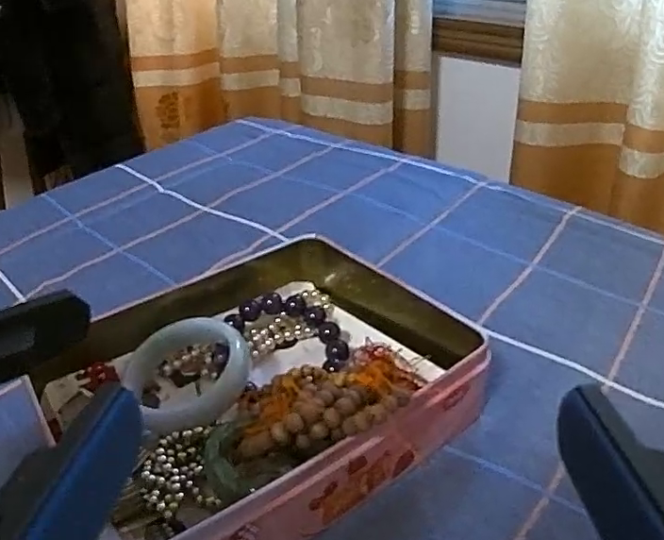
Q1. What's the depth of the spot at (x=295, y=72) in this frame?
A1. 0.98 m.

Q2. Which is closer: the spot at (x=450, y=503), the spot at (x=74, y=87)?
A2. The spot at (x=450, y=503).

Q3. Report the depth value at the spot at (x=58, y=87).
A3. 1.01 m.

